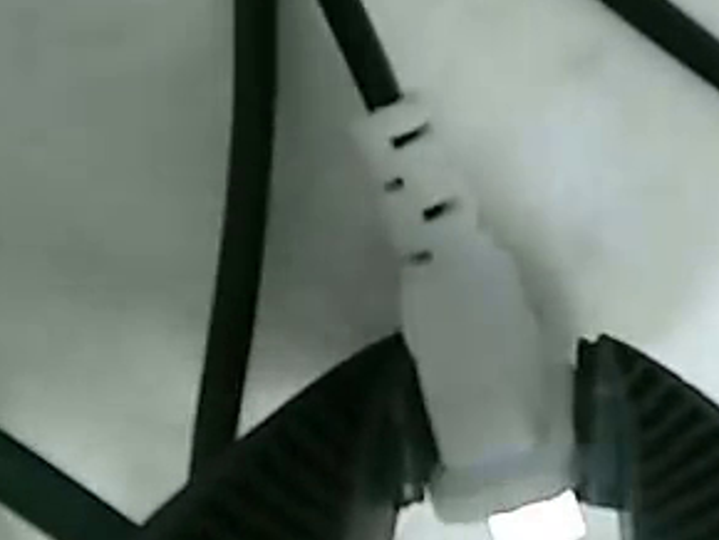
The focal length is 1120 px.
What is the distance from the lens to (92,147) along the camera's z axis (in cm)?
12.0

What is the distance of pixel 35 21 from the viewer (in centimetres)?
11.6

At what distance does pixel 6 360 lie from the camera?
0.420ft

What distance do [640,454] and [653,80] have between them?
4.3 cm

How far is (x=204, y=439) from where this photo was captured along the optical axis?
0.420 ft

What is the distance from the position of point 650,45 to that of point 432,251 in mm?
34

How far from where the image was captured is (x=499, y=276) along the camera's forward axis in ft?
0.380

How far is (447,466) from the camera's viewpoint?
121 millimetres

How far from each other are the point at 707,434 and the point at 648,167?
0.110 ft

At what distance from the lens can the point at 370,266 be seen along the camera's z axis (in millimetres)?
127

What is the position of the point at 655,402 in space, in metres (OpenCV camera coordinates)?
(0.030, 0.014, 0.114)

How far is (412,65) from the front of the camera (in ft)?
0.395

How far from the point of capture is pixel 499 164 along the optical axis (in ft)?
0.409

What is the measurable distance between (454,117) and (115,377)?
0.154 ft

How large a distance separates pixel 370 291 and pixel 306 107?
0.022m

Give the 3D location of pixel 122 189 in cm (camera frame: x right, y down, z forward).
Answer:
(-2.5, -0.9, 12.2)

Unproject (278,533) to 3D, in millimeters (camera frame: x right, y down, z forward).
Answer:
(-7, 22, 100)

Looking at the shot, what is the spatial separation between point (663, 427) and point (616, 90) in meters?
0.038
